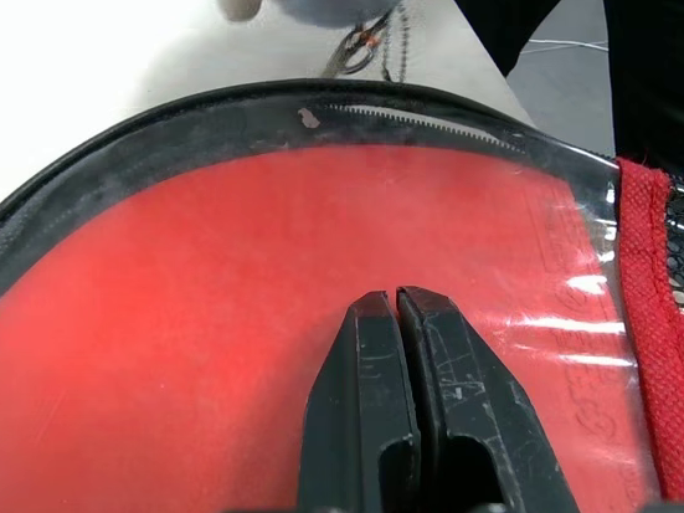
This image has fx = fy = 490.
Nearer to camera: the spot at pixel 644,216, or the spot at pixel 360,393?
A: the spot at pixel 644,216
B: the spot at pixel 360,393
B
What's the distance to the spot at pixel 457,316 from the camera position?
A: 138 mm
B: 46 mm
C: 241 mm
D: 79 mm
D
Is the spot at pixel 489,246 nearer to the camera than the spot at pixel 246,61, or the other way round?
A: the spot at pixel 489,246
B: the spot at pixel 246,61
A
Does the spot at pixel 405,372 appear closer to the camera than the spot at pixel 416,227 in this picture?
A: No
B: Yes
B
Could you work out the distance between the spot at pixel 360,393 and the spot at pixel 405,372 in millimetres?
8 mm
